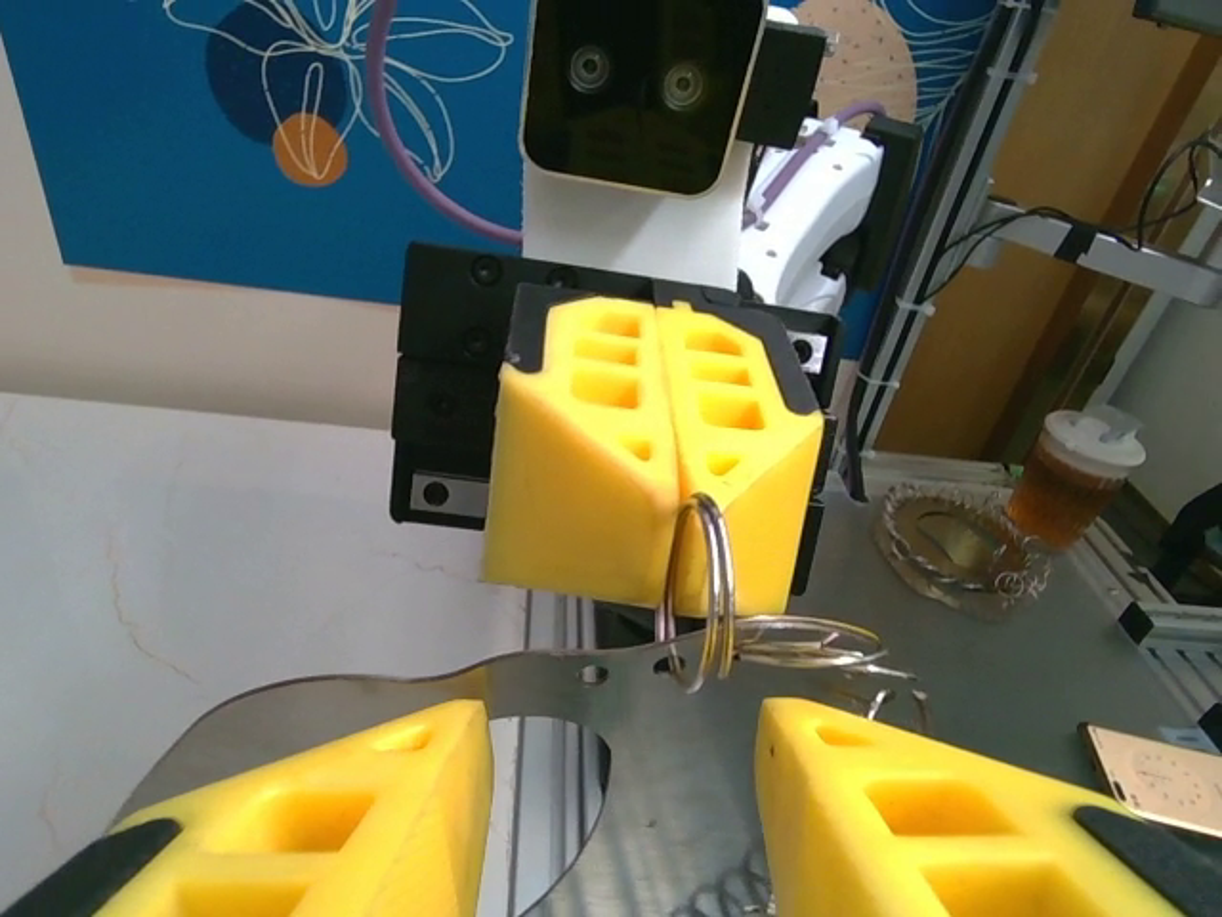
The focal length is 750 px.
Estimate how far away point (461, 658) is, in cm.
54.9
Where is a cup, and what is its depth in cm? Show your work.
Location: (1083, 457)
Opposite edges: (1020, 530), (1118, 410)
Size in the image = √((1118 − 1020)² + (530 − 410)²) = 155 px
Physical size ≈ 14.8 cm
Depth = focal length × physical size ÷ size in the image = 750 × 14.8 ÷ 155 = 71.6 cm
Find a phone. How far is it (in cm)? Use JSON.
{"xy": [1169, 784], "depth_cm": 53.7}
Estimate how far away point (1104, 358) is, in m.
1.017
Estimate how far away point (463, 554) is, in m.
0.637
